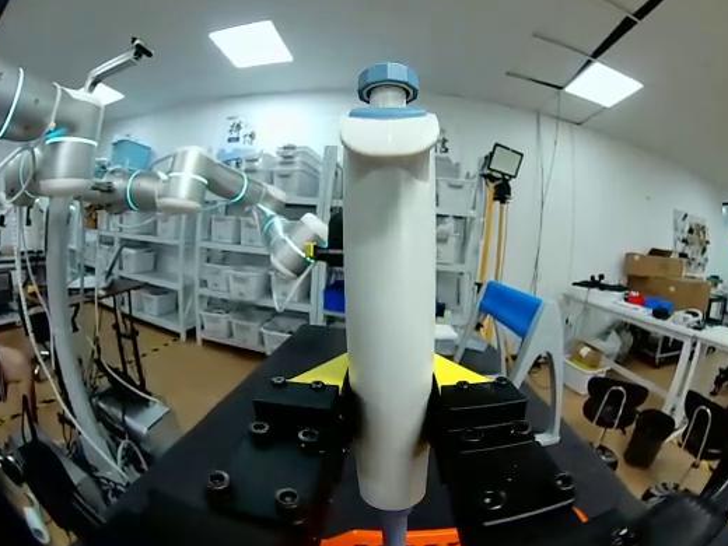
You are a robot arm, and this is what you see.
Operator: What depth would a depth sensor at the camera report for the spot at <252, 67>? Measure in m. A rough figure will do.
Robot: approximately 2.2 m
Operator: I want to know how far the spot at <562, 214> is from the camera. Measure in m. A rough figure will do.
Robot: approximately 2.5 m
Operator: Distance, the spot at <562, 214> to the spot at <185, 76>? Measure in m. A rough figure will do.
Robot: approximately 4.2 m
Operator: Depth reading at the spot at <576, 315>? Measure in m. A rough figure will do.
Robot: approximately 2.5 m
Operator: Check whether the distance from the camera to the spot at <185, 76> is below 5 m.
Robot: yes
Operator: Is the spot at <174, 60> out past 4 m from the camera?
Robot: no
Operator: Straight-line distance, the spot at <576, 315> to the spot at <314, 199>? Measure in m. A rough figure will do.
Robot: approximately 2.8 m
Operator: Can you tell how far the spot at <314, 199> is from the camera? Measure in m. A rough figure will do.
Robot: approximately 2.2 m
